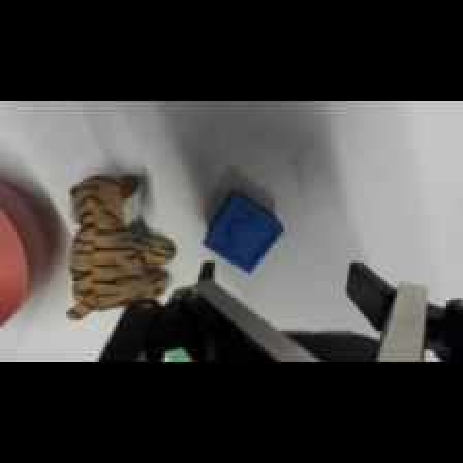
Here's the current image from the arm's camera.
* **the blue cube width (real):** 2.3 inches
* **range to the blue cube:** 8.9 inches
